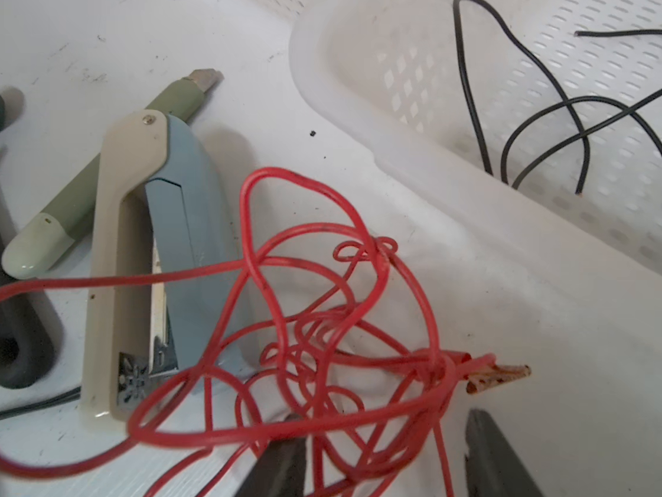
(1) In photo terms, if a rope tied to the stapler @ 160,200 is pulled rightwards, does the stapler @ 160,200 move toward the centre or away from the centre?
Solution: toward the centre
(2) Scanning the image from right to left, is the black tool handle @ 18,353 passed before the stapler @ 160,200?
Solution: no
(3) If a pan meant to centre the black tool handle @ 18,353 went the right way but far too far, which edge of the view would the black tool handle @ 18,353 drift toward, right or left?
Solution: right
